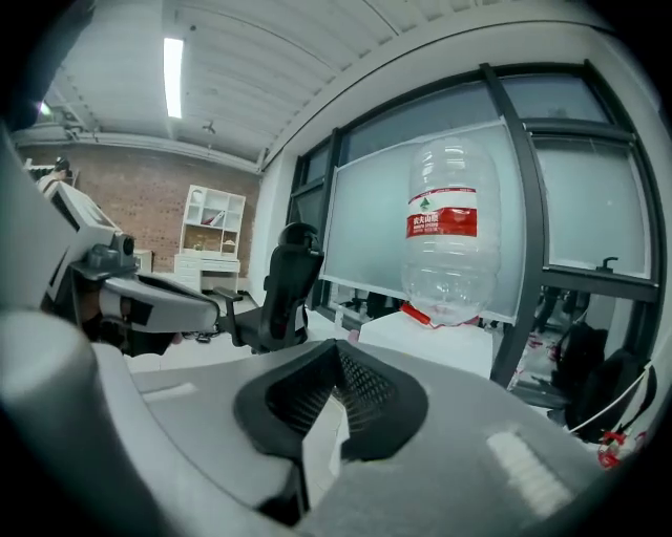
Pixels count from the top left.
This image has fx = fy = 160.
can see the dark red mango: 0
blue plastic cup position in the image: Not in this picture
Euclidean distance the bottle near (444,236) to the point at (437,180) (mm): 126
